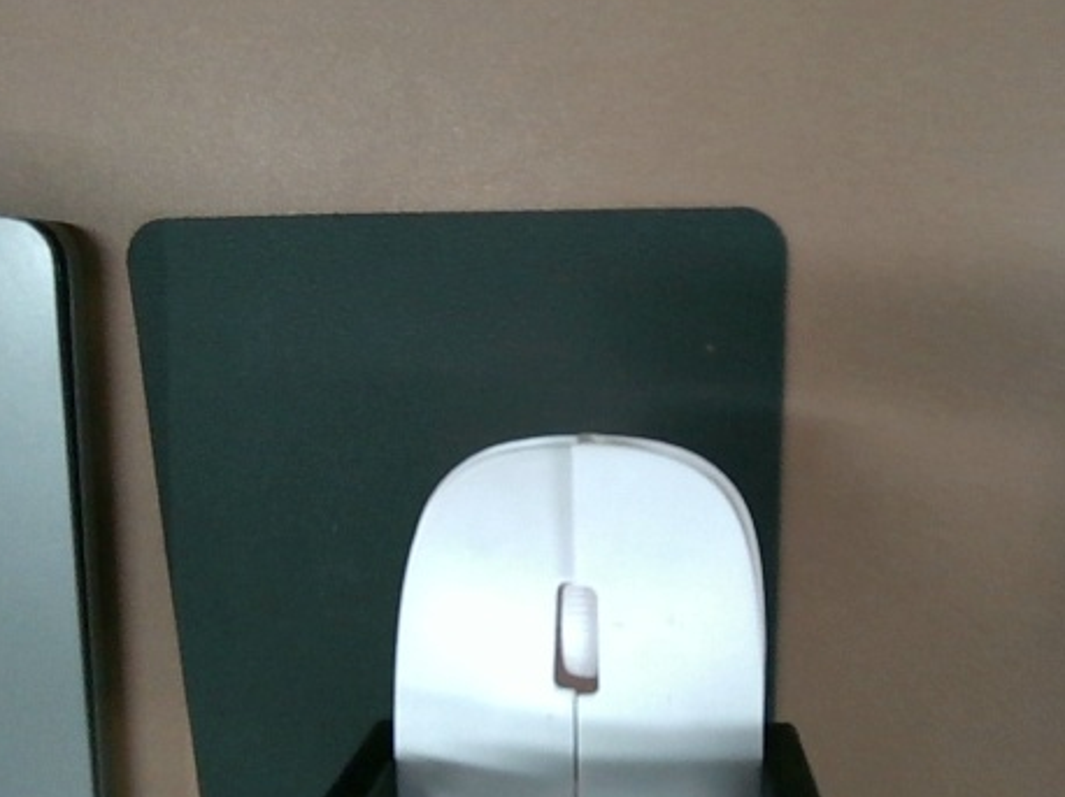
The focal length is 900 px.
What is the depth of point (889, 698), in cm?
23.4
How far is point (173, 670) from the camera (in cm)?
24.8
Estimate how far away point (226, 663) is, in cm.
24.5
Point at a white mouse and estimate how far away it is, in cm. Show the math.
Position in the image: (582, 649)
Edge pixels: (396, 719), (763, 719)
Apparent span = 763 − 396 = 367 px
Physical span ≈ 5.5 cm
Distance = focal length × physical span / apparent span = 900 × 5.5 / 367 = 13.5 cm
